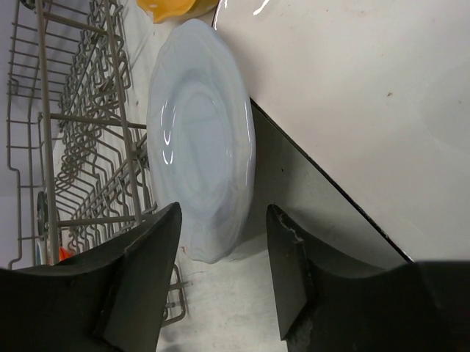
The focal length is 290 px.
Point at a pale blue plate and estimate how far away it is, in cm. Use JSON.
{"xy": [202, 147], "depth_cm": 19.0}
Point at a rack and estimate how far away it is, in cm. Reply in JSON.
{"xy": [73, 147], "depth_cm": 49.7}
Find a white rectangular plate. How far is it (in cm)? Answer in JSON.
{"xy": [367, 110], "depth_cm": 12.0}
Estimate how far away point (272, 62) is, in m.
0.144
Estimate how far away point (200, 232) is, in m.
0.181
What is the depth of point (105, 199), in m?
0.378
